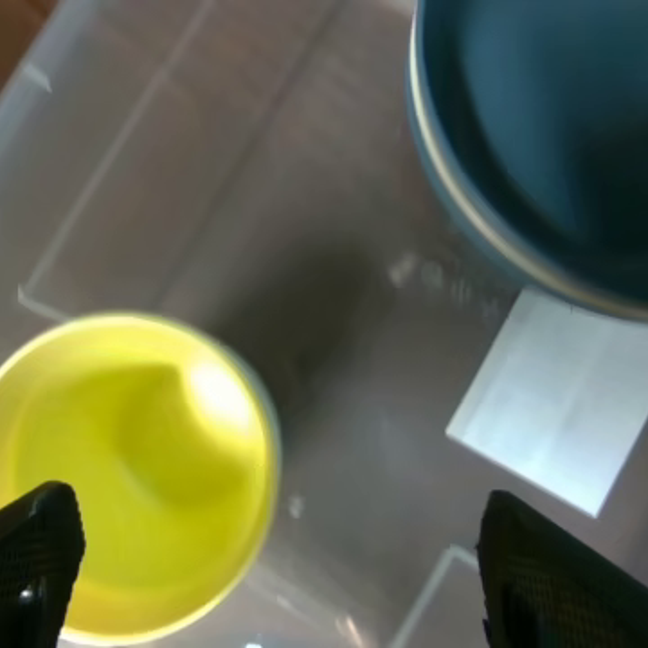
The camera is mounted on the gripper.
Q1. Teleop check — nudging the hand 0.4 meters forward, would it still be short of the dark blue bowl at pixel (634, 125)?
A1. no

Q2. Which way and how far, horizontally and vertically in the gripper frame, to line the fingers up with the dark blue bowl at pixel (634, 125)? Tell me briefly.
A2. Move 0.145 meters right and 0.046 meters up.

